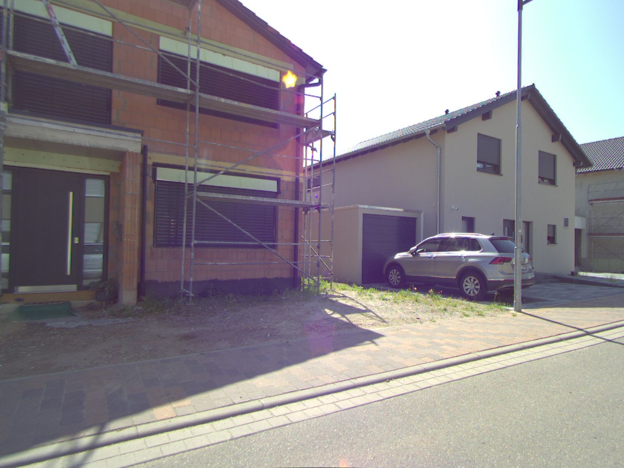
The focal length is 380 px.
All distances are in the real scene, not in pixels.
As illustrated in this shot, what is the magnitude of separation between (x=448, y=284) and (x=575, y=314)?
305cm

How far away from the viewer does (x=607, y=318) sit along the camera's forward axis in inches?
277

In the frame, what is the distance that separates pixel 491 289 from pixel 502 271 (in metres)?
1.98

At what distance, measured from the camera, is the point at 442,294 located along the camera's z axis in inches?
391

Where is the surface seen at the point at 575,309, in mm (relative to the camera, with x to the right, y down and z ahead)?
(5808, 1542, 7814)

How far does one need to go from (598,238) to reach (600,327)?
69.5ft

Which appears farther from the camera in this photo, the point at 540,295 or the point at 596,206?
the point at 596,206

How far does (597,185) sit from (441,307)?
2248cm

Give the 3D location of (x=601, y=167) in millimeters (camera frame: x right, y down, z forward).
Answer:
(18624, -3934, 22830)

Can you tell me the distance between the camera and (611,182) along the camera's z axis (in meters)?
22.4

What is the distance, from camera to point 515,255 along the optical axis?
26.0 ft

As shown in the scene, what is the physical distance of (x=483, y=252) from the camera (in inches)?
368

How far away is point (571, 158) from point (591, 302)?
12.5 m

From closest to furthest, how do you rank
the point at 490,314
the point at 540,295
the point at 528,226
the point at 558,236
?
the point at 490,314 < the point at 540,295 < the point at 528,226 < the point at 558,236

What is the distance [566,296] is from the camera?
9.68 m

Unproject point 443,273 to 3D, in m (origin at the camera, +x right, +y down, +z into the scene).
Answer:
(3.76, 0.99, 9.91)

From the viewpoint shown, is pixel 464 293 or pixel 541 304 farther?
pixel 464 293

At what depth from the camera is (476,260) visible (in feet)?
30.6

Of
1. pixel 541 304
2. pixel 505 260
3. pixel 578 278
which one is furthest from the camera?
pixel 578 278

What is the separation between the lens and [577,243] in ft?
77.1

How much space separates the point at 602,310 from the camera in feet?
25.6

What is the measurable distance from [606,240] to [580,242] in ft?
4.28
